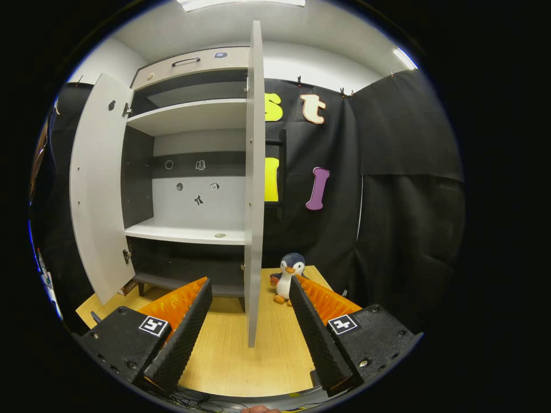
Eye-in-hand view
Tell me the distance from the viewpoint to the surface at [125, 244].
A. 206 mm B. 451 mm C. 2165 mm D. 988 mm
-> B. 451 mm
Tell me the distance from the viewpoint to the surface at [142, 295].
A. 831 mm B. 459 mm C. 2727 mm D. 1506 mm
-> B. 459 mm
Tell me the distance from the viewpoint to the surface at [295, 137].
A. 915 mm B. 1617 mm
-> A. 915 mm
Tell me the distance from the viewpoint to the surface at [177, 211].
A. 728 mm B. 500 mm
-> A. 728 mm
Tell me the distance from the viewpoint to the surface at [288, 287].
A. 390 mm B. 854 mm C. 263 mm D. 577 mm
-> D. 577 mm
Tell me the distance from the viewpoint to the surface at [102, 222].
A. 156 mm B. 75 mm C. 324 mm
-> C. 324 mm
